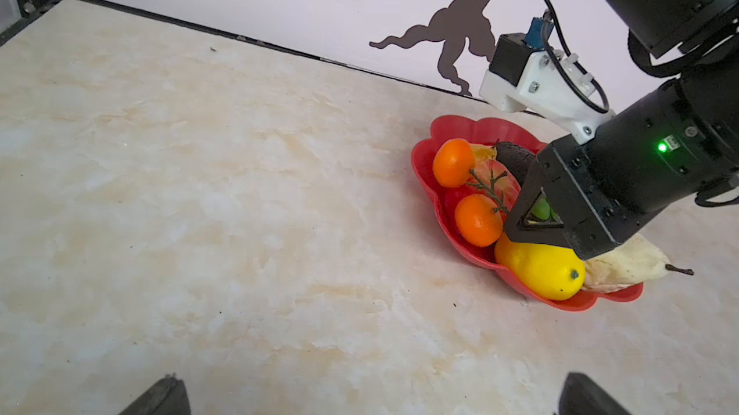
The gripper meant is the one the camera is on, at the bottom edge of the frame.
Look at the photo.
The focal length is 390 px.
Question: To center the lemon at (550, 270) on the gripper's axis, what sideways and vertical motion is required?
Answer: The sideways and vertical offset from the gripper's axis to the lemon at (550, 270) is 15.0 cm to the right and 11.7 cm down.

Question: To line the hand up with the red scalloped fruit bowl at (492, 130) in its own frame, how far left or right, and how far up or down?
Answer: Go 15.6 cm to the right and 8.0 cm down.

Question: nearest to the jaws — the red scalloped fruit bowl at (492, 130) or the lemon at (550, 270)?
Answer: The nearer one: the lemon.

